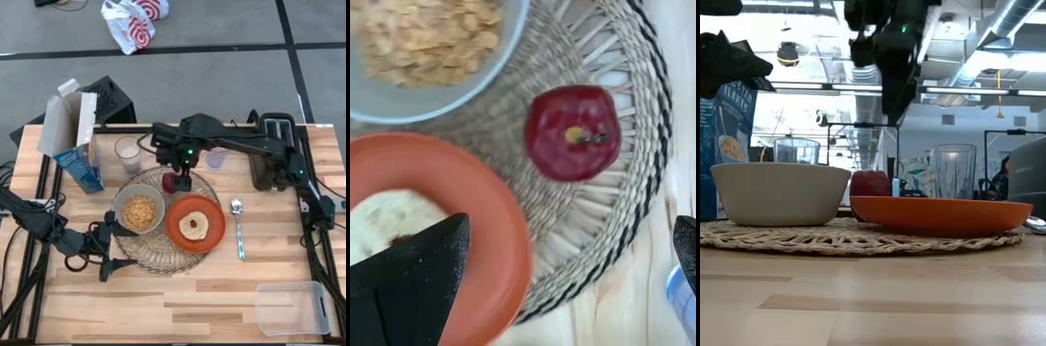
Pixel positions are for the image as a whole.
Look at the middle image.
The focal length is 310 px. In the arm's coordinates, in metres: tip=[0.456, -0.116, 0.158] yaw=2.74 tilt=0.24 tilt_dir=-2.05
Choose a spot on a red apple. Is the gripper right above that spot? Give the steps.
Red apple: at (572, 134)
Where the gripper would land: (558, 186)
Offset right in the picture ~ 0.007 m
Offset up in the picture ~ 0.033 m
Picture right, in the arm's axes = (cos(yaw), sin(yaw)) = (cos(2.74), sin(2.74)) = (-0.920, 0.391)
Picture up, in the arm's axes = (-sin(yaw), cos(yaw)) = (-0.391, -0.920)
Move = offset right * picture right + offset up * picture up = 0.007 * (-0.920, 0.391) + 0.033 * (-0.391, -0.920) = (-0.019, -0.028) m
Goal = tip + move = (0.456, -0.116) + (-0.019, -0.028) = (0.437, -0.144) m
Distance to move = sqrt((-0.019)**2 + (-0.028)**2) = 0.034 m
Lined up (within 0.02 m)? 0.034 >= 0.02, so no
